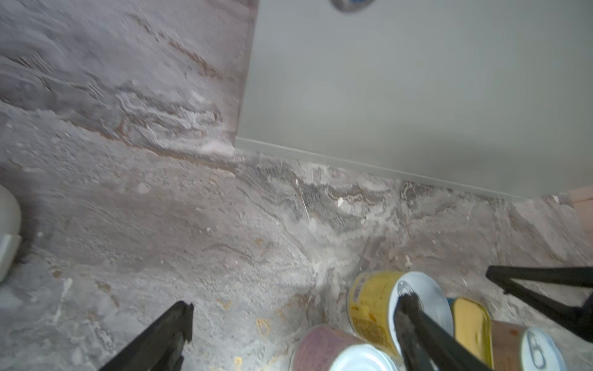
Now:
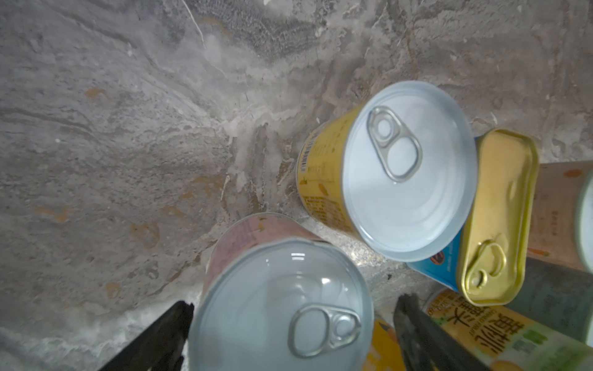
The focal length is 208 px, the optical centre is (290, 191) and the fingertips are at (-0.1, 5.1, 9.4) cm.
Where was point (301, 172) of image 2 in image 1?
[353, 301]
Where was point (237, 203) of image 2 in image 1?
[313, 315]
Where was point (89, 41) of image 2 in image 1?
[262, 216]
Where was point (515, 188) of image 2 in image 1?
[480, 337]
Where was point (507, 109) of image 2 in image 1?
[472, 276]
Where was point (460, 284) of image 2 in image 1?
out of view
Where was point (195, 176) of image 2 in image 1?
[294, 293]
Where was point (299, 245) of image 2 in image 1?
[368, 351]
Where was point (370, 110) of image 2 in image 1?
[399, 282]
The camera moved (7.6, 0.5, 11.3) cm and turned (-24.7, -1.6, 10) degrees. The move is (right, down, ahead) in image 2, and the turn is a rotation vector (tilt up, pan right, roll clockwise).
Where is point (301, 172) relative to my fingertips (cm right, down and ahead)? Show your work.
Same point in image 1: (353, 301)
Lens distortion: small
Without the rotation = (353, 301) rotated by (24.7, 1.6, -10) degrees = (361, 192)
Shift in x = 361 - 301 = 60 px
Pixels from centre = 361 - 290 = 71 px
Depth = (focal length * move right - pixels from centre * move ahead) / shift = (208 * 7.6 - 71 * 11.3) / 60 = (1580.8 - 802.3) / 60 = 778.5 / 60 = 13.0 cm
Right of the camera = (x - centre x) * depth / focal length = (301 - 290) * 13.0 / 208 = 0.7 cm
Down from the camera = (y - centre y) * depth / focal length = (172 - 191) * 13.0 / 208 = -1.2 cm
Offset = (right, down, depth) - fingertips = (0.7, -1.2, 13.0) - (-0.1, 5.1, 9.4) = (0.8, -6.3, 3.6) cm
Between the fingers? no
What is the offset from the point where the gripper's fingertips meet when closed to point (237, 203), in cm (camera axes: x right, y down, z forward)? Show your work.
Same point in image 1: (313, 315)
Lens distortion: small
Without the rotation = (313, 315) rotated by (24.7, 1.6, -10) degrees = (327, 209)
Shift in x = 327 - 237 = 90 px
Pixels from centre = 327 - 290 = 37 px
Depth = (focal length * move right - pixels from centre * move ahead) / shift = (208 * 7.6 - 37 * 11.3) / 90 = (1580.8 - 418.1) / 90 = 1162.7 / 90 = 12.9 cm
Right of the camera = (x - centre x) * depth / focal length = (237 - 290) * 12.9 / 208 = -3.3 cm
Down from the camera = (y - centre y) * depth / focal length = (203 - 191) * 12.9 / 208 = 0.7 cm
Offset = (right, down, depth) - fingertips = (-3.3, 0.7, 12.9) - (-0.1, 5.1, 9.4) = (-3.2, -4.4, 3.5) cm
Between the fingers? no
